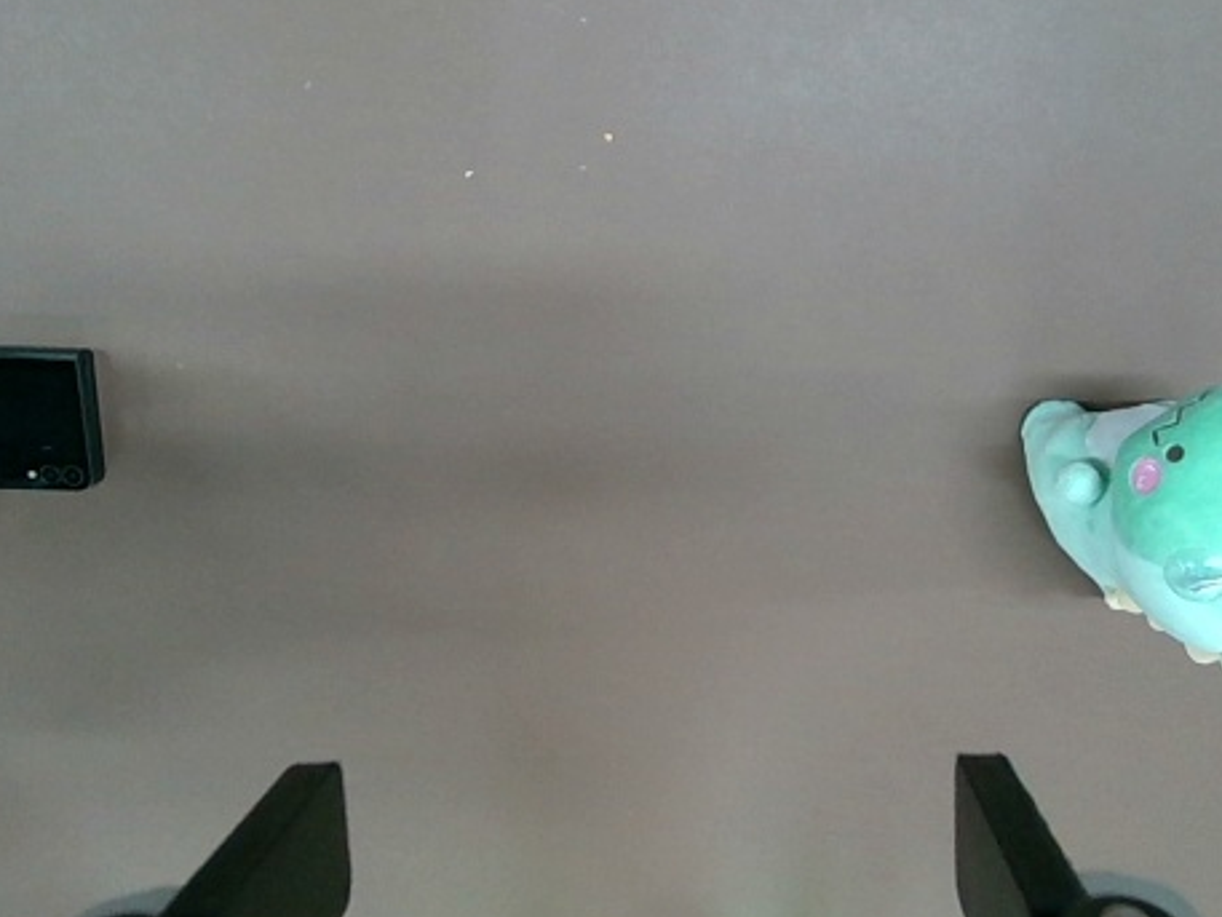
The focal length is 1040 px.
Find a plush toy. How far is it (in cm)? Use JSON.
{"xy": [1204, 503], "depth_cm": 45.4}
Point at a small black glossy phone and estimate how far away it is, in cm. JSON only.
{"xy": [28, 397], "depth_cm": 58.5}
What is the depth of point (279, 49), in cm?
56.1
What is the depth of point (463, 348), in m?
0.600
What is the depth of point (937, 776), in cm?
67.0
